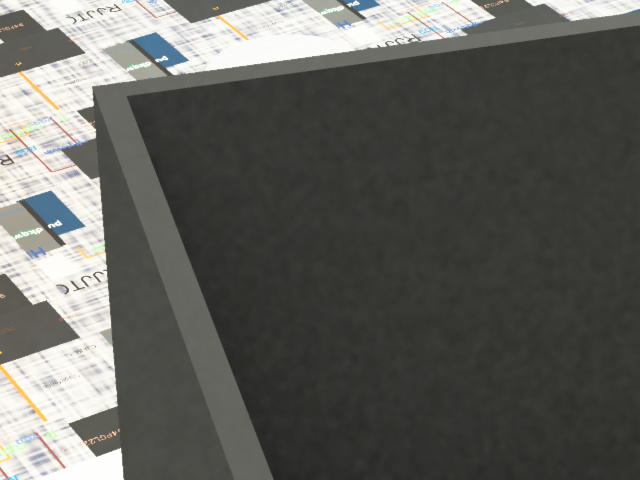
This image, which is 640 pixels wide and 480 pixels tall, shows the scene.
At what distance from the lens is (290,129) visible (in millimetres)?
589

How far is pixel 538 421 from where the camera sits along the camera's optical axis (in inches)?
25.89

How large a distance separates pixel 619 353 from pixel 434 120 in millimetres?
97

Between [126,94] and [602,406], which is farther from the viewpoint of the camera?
[602,406]

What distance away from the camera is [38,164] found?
229.8 cm

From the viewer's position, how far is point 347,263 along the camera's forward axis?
614 millimetres

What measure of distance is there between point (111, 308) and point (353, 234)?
0.211 ft

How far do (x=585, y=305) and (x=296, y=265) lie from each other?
0.273ft

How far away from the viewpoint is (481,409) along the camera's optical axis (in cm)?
65.0

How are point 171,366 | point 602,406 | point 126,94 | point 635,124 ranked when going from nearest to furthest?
point 171,366
point 126,94
point 635,124
point 602,406

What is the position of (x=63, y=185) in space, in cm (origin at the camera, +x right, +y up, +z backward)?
(-24.2, 5.1, -226.4)

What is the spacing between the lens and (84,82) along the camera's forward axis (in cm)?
243.4

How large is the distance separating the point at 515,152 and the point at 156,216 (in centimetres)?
12.0

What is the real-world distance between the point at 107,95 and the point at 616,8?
79.58 inches

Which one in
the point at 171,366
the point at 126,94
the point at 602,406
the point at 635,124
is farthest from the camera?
the point at 602,406

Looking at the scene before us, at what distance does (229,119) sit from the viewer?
583mm

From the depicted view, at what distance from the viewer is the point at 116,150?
21.70 inches

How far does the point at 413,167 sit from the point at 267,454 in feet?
0.30

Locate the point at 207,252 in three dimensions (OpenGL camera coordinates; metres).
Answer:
(-0.028, -0.003, -0.602)

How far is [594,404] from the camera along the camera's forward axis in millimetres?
659

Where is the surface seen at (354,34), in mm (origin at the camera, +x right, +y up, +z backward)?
(36, 215, -2511)

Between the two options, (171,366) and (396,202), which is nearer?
(171,366)
